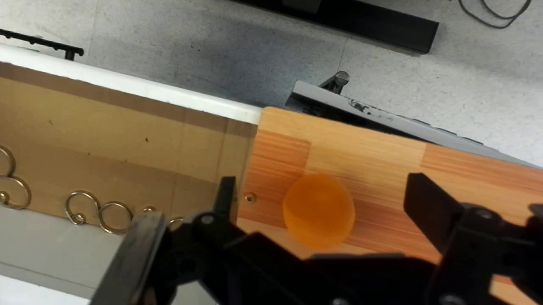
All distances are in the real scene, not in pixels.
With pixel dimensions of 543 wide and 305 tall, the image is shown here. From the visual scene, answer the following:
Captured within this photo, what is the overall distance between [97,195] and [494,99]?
843mm

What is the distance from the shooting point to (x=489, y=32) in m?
0.72

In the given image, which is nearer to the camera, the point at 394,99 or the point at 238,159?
the point at 238,159

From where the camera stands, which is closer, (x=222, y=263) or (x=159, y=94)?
(x=222, y=263)

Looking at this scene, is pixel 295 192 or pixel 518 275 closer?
pixel 518 275

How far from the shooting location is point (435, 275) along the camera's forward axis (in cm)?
7.6

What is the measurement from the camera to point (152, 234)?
10.3cm

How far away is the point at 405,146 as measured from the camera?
0.20m

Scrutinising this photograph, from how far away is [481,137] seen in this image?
756mm

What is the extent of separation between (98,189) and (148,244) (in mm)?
270

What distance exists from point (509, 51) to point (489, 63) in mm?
49

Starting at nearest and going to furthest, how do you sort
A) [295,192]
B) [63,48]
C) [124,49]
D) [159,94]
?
[295,192], [159,94], [63,48], [124,49]

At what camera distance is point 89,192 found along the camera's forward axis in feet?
1.08

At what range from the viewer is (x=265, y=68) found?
78.3cm

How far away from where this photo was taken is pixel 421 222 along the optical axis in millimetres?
145

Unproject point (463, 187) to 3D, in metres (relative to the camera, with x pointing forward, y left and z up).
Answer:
(0.201, -0.123, -0.022)

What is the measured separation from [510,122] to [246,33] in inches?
26.52

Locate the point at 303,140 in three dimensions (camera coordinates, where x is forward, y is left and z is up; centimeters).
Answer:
(20.3, -2.1, 0.8)

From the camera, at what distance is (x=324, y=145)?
20.3 cm

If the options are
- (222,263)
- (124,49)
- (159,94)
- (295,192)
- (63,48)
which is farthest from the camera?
(124,49)

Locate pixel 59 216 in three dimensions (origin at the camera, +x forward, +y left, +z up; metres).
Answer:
(0.336, 0.230, -0.068)

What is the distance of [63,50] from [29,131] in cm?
53.3

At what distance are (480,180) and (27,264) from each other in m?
0.36
